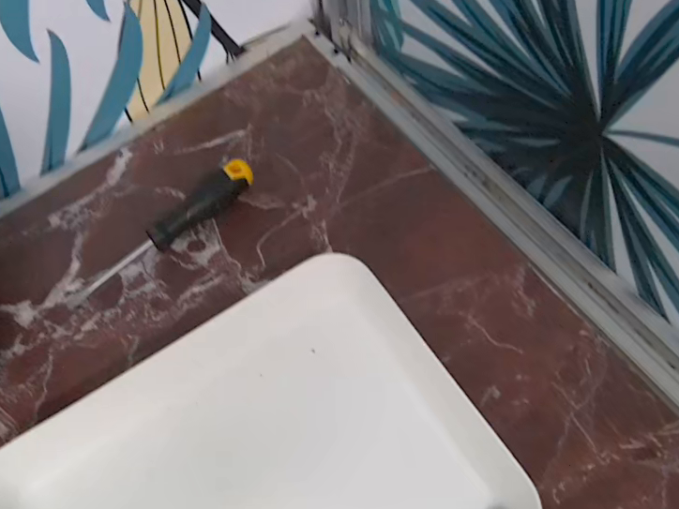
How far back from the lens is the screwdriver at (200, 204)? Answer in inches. 17.8
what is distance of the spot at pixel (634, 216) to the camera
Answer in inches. 16.9
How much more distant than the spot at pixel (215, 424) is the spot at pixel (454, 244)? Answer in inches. 2.3
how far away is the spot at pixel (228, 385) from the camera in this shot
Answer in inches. 15.2
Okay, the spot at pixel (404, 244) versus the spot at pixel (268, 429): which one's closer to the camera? spot at pixel (268, 429)
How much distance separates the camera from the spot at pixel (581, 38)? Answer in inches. 15.5
